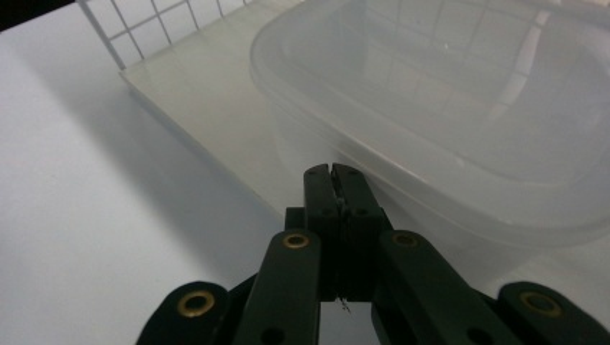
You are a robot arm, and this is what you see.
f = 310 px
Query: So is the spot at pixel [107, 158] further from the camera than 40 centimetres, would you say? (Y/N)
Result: N
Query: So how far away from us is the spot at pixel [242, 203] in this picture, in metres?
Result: Looks like 0.170 metres.
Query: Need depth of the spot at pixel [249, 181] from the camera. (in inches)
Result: It's about 6.2 inches away.
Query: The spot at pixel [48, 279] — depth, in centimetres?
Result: The spot at pixel [48, 279] sits about 15.3 centimetres away.
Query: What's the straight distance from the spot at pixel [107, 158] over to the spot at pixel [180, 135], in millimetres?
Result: The distance is about 47 millimetres.
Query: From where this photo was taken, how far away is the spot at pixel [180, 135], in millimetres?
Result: Close to 202 millimetres.
